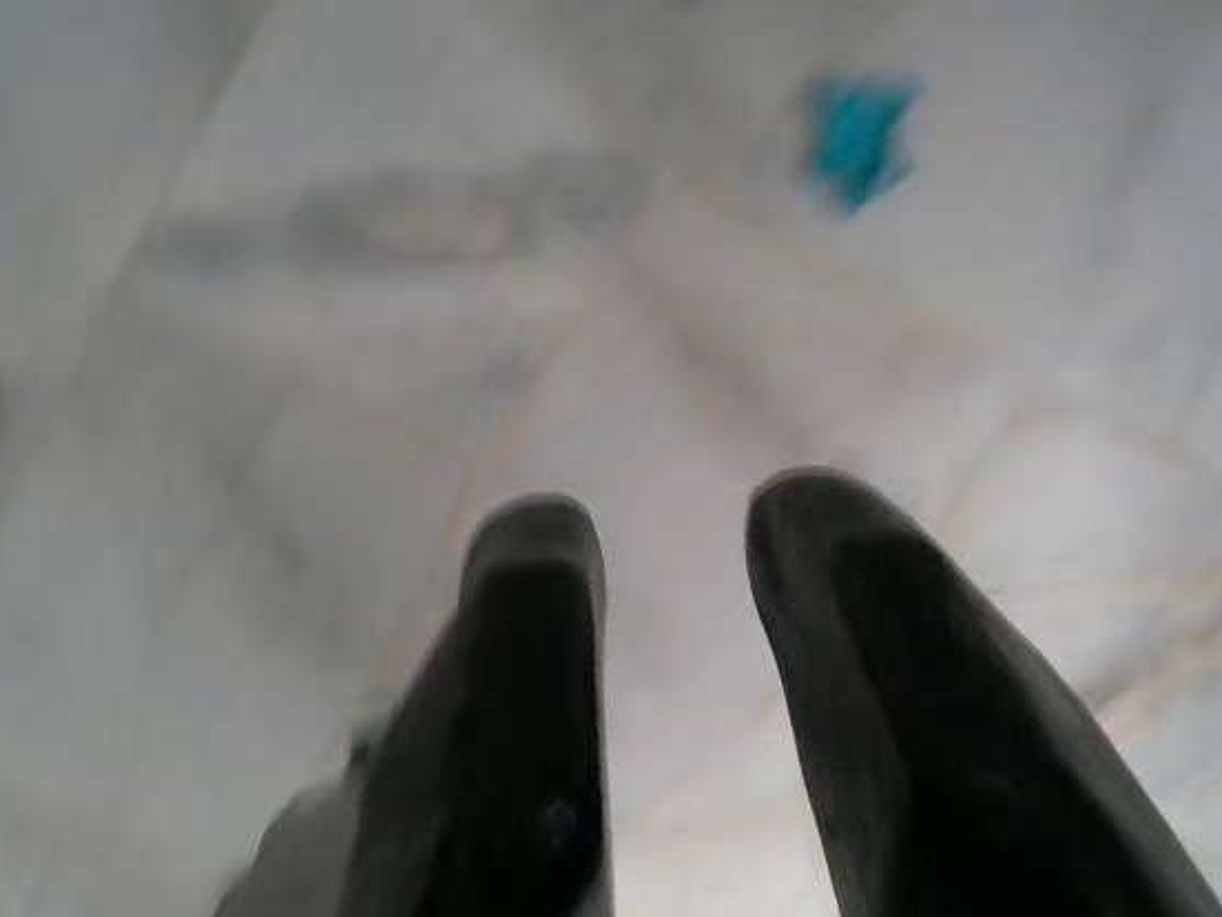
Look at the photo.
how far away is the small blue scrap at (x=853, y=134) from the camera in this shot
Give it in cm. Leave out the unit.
60.7
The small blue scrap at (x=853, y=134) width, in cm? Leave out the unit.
6.3
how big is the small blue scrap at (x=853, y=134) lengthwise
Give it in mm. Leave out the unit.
94
